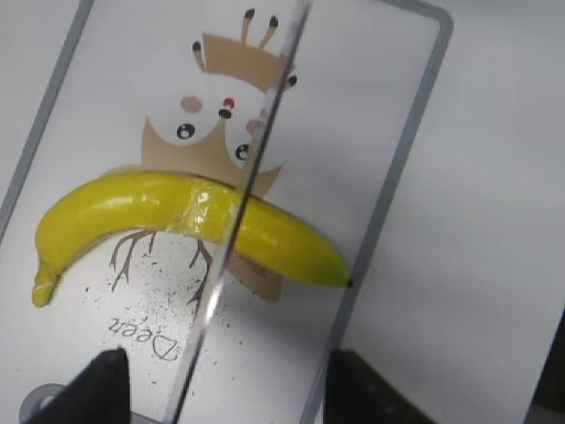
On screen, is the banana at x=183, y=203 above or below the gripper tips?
In the image, the banana at x=183, y=203 is above the gripper tips.
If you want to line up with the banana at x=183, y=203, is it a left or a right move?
Confirmed: left.
